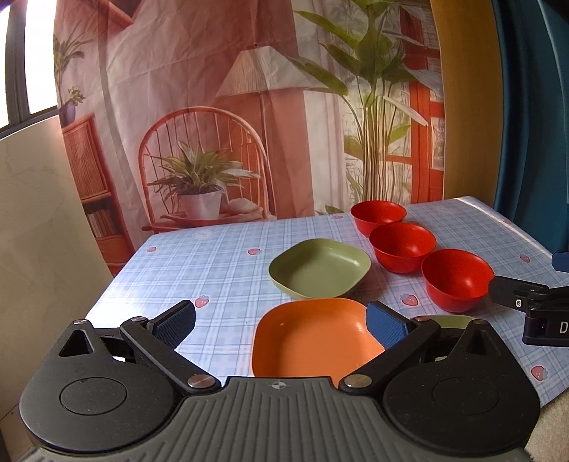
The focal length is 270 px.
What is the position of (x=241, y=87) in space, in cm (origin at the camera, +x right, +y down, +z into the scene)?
(-9.9, -39.8, 61.2)

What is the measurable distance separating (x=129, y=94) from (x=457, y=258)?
91.7 centimetres

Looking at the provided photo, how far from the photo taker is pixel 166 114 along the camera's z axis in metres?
0.658

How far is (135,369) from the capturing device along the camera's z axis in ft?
0.194

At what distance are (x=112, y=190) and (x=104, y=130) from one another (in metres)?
0.218

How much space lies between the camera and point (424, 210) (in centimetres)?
61.5

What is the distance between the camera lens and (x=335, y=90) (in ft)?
1.966

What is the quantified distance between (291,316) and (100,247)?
0.953 m

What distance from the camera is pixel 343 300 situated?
0.339 metres

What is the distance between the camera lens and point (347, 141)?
66.6 cm

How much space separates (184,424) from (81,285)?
50.99 inches

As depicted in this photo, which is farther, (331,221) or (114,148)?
(114,148)

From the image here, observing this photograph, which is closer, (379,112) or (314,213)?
(379,112)

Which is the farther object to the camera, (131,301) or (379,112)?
(379,112)

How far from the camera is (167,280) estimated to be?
0.489 meters

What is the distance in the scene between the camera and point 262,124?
660mm

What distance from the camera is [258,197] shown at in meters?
0.772

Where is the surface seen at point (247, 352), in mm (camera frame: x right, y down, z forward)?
(-41, 148, 324)

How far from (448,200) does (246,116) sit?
62.0 cm

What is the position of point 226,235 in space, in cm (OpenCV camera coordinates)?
(-12.6, -0.8, 63.2)

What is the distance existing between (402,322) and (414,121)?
0.694 meters
